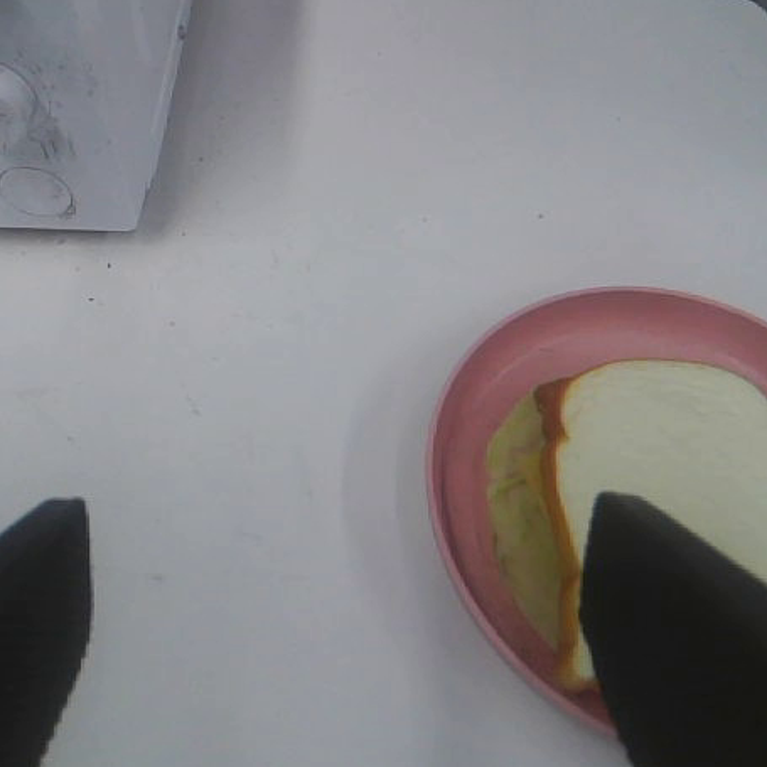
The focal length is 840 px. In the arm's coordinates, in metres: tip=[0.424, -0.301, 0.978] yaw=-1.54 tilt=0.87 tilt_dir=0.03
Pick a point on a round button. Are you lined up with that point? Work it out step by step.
Round button: pixel (36, 193)
Going straight down, the gripper lands at: (314, 713)
Gap right in the image ≈ -0.144 m
Gap up in the image ≈ 0.240 m
Image right, in the arm's axes = (cos(yaw), sin(yaw)) = (cos(-1.54), sin(-1.54)) = (0.031, -1.000)
Image up, in the arm's axes = (-sin(yaw), cos(yaw)) = (1.000, 0.031)
Move = gap right × image right + gap up × image up = -0.144 × (0.031, -1.000) + 0.240 × (1.000, 0.031) = (0.236, 0.151) m
New position = tip + move = (0.424, -0.301) + (0.236, 0.151) = (0.660, -0.150) m
Length of the move = √(0.236² + 0.151²) = 0.280 m
Lined up (within 0.02 m)? 0.280 ≥ 0.02, so no
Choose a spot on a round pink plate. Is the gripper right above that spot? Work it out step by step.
Round pink plate: pixel (563, 336)
Going straight down, the gripper lands at: (314, 713)
Gap right in the image ≈ 0.121 m
Gap up in the image ≈ 0.169 m
Image right, in the arm's axes = (cos(yaw), sin(yaw)) = (cos(-1.54), sin(-1.54)) = (0.031, -1.000)
Image up, in the arm's axes = (-sin(yaw), cos(yaw)) = (1.000, 0.031)
Move = gap right × image right + gap up × image up = 0.121 × (0.031, -1.000) + 0.169 × (1.000, 0.031) = (0.173, -0.116) m
New position = tip + move = (0.424, -0.301) + (0.173, -0.116) = (0.597, -0.417) m
Length of the move = √(0.173² + (-0.116)²) = 0.208 m
Lined up (within 0.02 m)? 0.208 ≥ 0.02, so no
